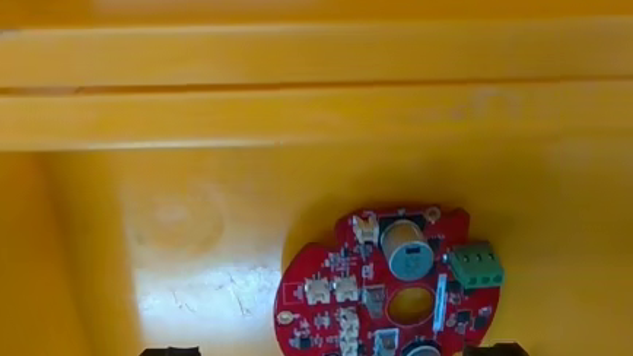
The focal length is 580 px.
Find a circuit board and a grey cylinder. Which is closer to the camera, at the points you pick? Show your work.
Circuit board: pixel (343, 314), depth ≈ 21.9 cm
Grey cylinder: pixel (404, 248), depth ≈ 19.6 cm
Compare the depths: 19.6 < 21.9
Closer to the camera: grey cylinder
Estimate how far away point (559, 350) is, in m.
0.244
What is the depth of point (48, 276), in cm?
21.7
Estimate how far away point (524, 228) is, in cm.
22.3
